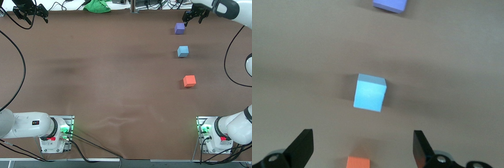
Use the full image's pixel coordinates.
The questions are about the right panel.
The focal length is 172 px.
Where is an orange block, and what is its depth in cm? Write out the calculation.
Pixel: (357, 166)
Endpoints: (345, 166), (370, 166)
Apparent size = 370 - 345 = 25 px
True size: about 6.3 cm
Depth = focal length * true size / apparent size = 172 * 6.3 / 25 = 43.3 cm
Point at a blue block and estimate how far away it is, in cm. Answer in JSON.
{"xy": [370, 92], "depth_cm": 36.3}
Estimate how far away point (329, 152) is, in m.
0.46
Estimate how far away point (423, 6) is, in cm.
37.9
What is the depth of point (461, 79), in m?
0.42
